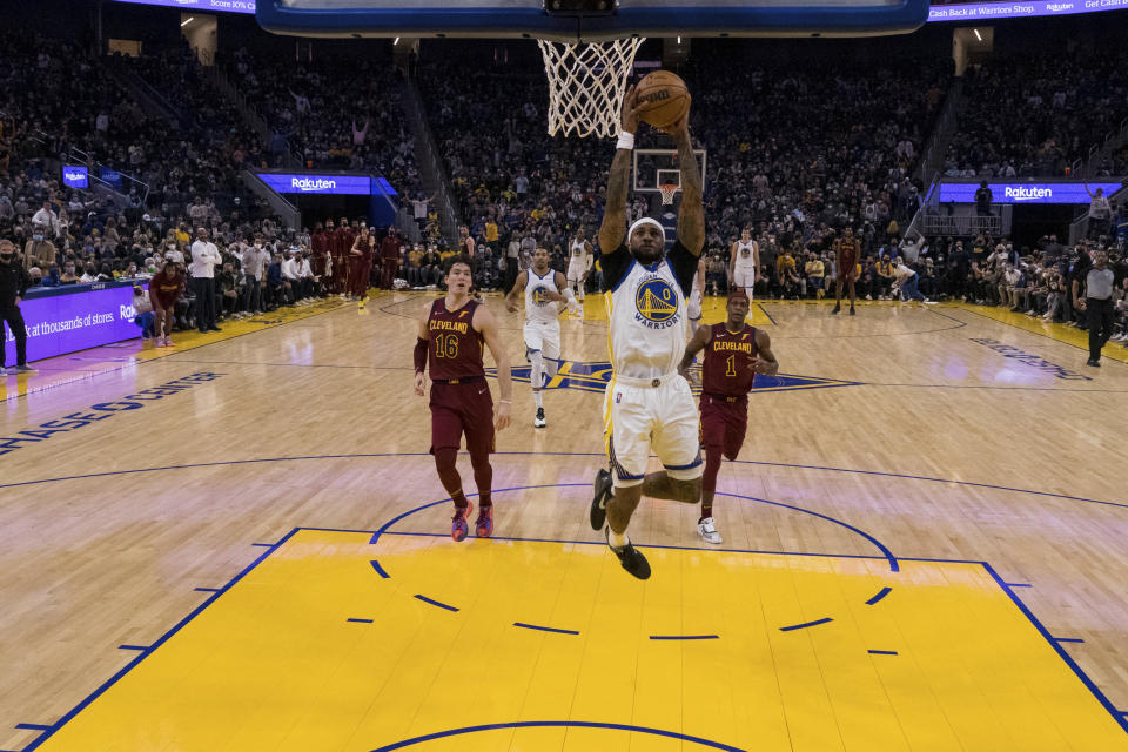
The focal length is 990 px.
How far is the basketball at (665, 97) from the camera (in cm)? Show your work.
Edges: (662, 70), (662, 131)
Actual span ≈ 28.2 cm
Span in the image = 131 − 70 = 61 px
Distance = focal length × actual span / span in the image = 990 × 28.2 / 61 = 457.7 cm
